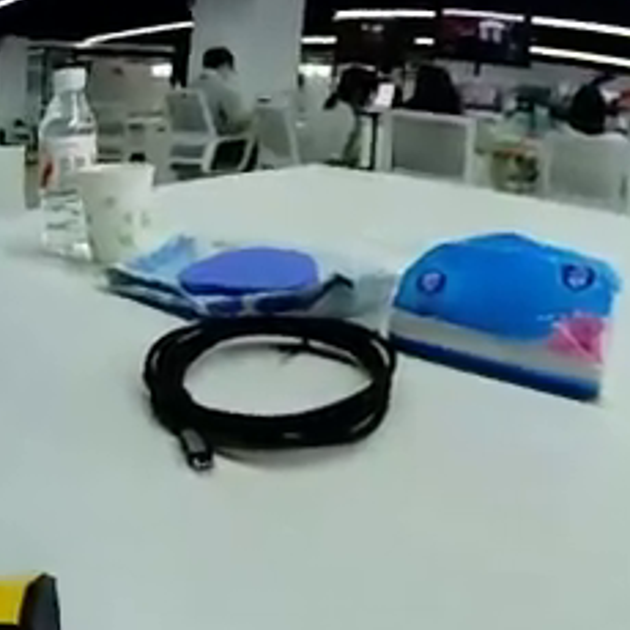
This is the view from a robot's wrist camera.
Question: From where this photo was taken, how far away is the blue pouch at (497, 305)?
Answer: 13.1 in

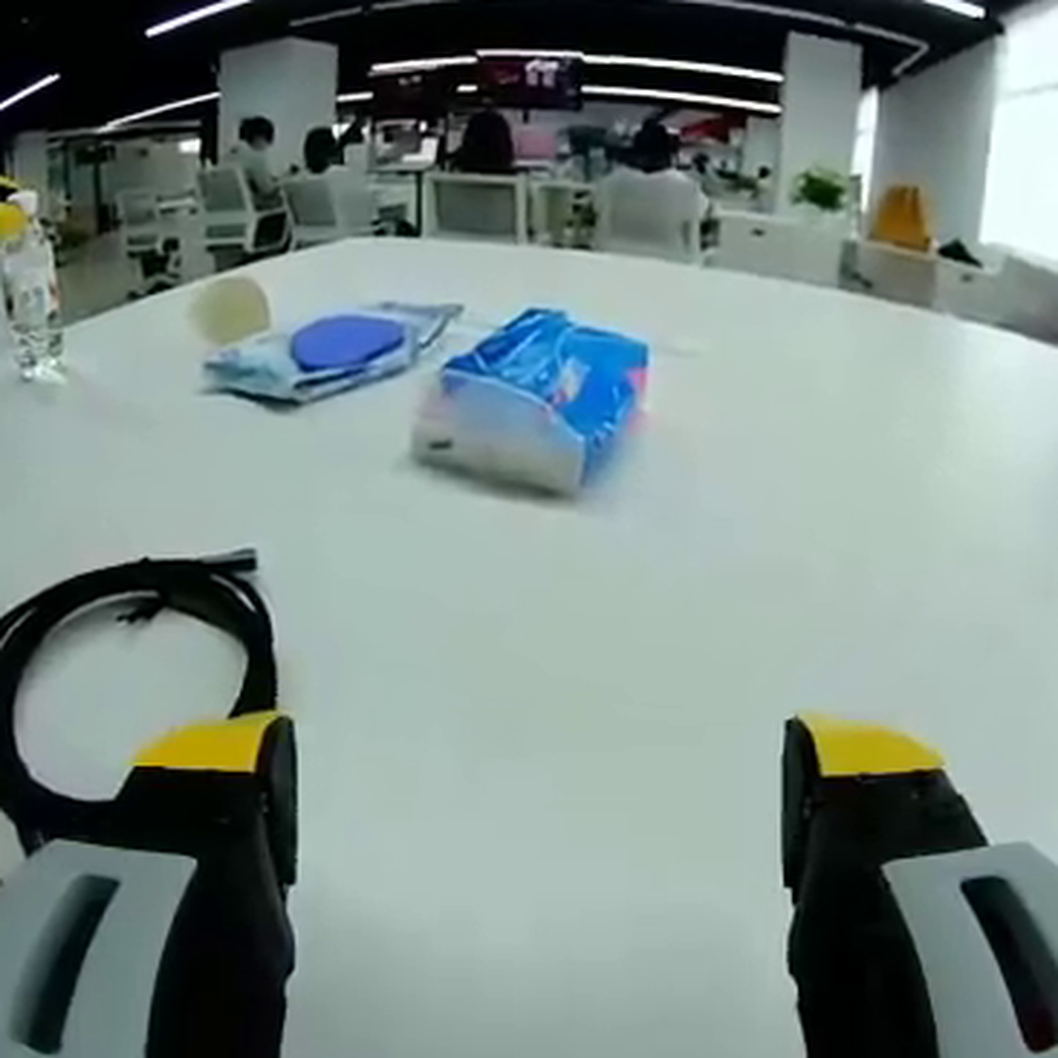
Question: From where this photo was taken, how far away is the blue tissue packet at (533, 411)?
Answer: 12.1 in

